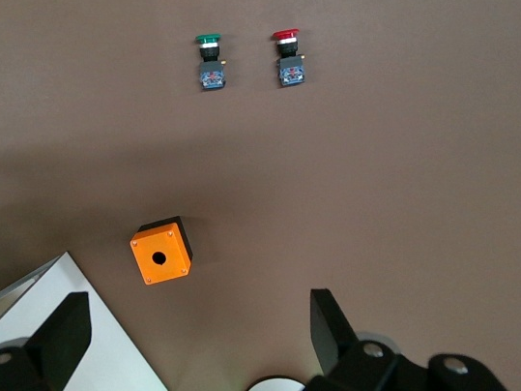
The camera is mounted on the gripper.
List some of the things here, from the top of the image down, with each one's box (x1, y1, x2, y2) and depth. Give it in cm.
1. green push button: [195, 34, 221, 45]; 54.3 cm
2. orange box: [130, 216, 192, 285]; 58.1 cm

